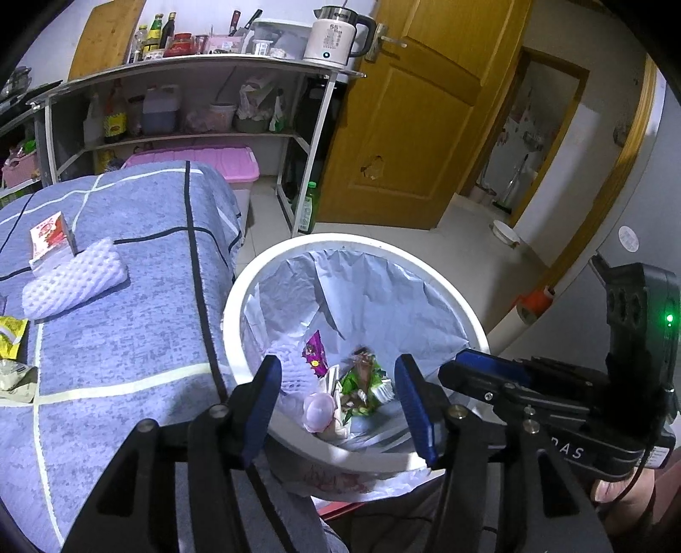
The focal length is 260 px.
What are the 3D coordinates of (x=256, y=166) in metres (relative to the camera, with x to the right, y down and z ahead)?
(-0.281, -0.438, 0.810)

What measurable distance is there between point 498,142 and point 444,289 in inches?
119.07

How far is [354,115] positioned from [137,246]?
98.5 cm

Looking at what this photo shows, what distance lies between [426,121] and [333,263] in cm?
109.3

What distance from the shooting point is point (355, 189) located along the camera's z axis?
115.2 cm

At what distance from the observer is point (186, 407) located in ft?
0.414

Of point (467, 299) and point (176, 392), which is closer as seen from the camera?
point (176, 392)

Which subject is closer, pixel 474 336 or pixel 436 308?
pixel 474 336

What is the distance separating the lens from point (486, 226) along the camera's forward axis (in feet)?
6.673

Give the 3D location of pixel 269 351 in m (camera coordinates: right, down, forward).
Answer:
(-0.063, 0.055, 0.235)

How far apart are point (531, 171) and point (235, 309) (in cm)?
387.6

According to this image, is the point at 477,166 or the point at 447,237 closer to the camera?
the point at 447,237

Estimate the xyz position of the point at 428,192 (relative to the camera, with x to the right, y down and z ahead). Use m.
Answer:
(0.506, -0.555, 1.312)

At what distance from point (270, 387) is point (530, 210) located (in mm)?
2589

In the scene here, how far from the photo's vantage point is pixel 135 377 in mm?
125

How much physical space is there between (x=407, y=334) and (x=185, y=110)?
46.26 inches

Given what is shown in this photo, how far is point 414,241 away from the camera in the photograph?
4.552 ft

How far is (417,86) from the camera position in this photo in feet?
2.698

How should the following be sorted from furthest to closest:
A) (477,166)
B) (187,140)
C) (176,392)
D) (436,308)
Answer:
(477,166), (187,140), (436,308), (176,392)

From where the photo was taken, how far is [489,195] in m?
2.530

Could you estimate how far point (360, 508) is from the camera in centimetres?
29.3

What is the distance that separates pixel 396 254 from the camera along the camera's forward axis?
29.9 cm

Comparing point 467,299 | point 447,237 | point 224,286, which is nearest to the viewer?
point 224,286
